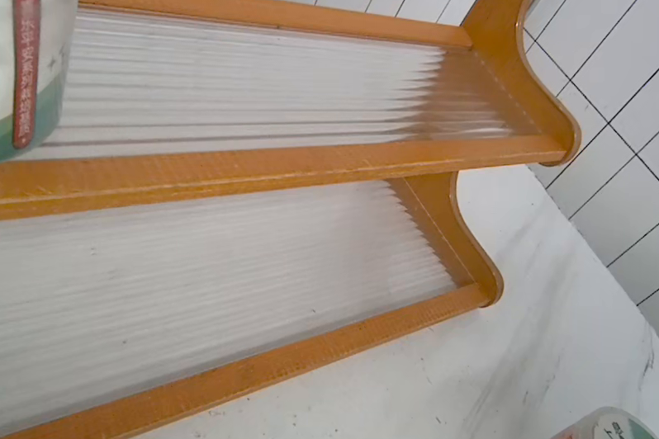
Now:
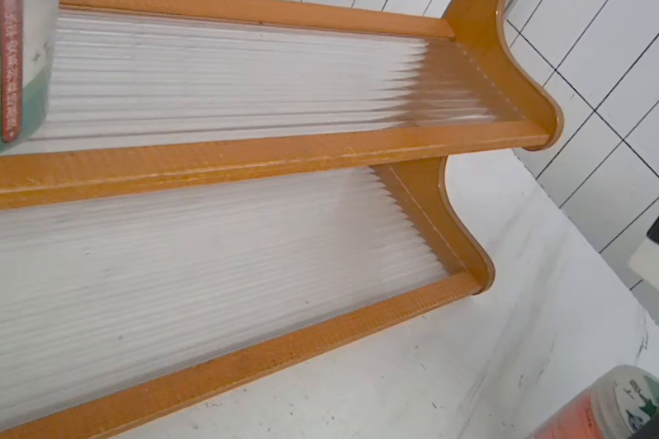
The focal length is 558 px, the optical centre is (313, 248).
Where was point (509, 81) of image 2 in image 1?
[526, 93]
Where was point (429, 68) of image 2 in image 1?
[444, 77]
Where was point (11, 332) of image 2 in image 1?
[15, 333]
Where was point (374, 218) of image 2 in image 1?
[383, 225]
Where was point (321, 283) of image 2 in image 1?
[328, 291]
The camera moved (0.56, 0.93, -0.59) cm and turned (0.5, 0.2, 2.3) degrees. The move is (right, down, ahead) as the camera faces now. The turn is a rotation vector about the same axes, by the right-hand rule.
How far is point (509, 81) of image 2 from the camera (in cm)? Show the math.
Match in image 1: (526, 93)
Lens distortion: small, but non-square pixels can throw off triangulation
Depth by eye: about 44.6 cm
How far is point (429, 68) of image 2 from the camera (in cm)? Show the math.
Match in image 1: (444, 77)
Lens distortion: small, but non-square pixels can throw off triangulation
Depth by eye: about 42.4 cm
